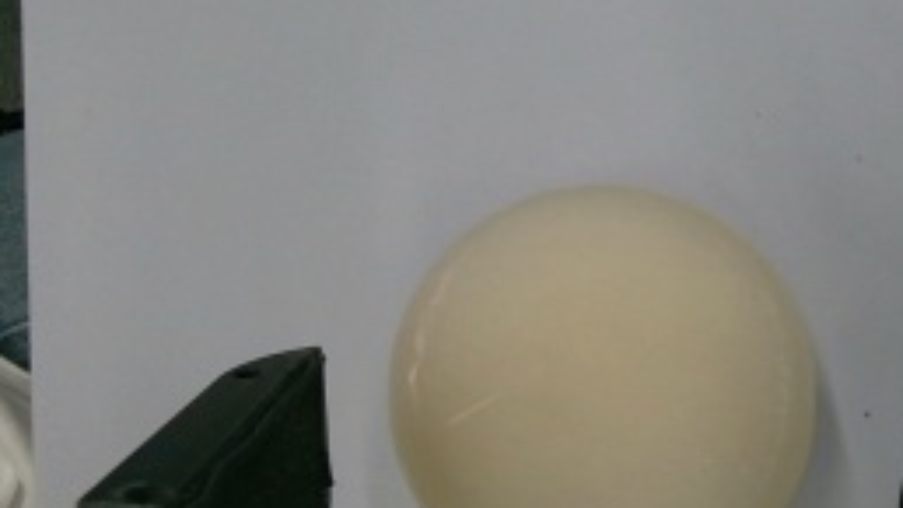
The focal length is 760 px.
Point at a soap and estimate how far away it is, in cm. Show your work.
Location: (603, 394)
Opposite edges: (393, 397), (813, 397)
Size in pixels = 813 - 393 = 420 px
Physical size ≈ 6.3 cm
Distance from the camera = focal length × physical size / size in pixels = 760 × 6.3 / 420 = 11.4 cm
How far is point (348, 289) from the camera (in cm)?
15.2
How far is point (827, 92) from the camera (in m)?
0.15
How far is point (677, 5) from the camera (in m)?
0.16
